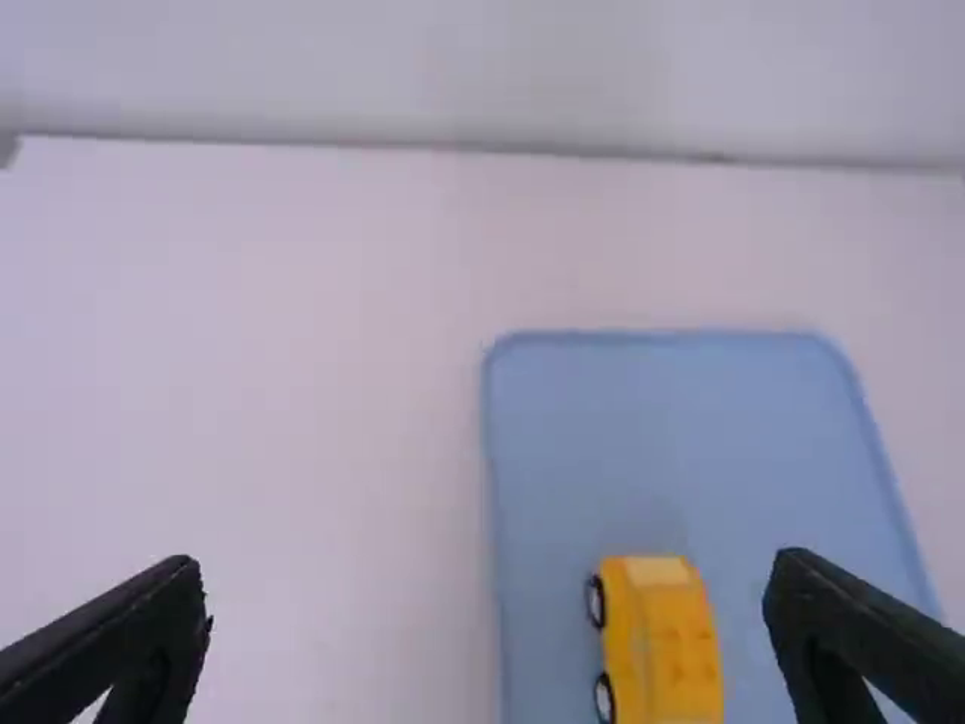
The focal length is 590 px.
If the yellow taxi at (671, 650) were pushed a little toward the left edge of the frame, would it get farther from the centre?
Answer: No
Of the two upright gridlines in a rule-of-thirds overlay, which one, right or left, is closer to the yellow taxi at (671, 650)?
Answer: Right
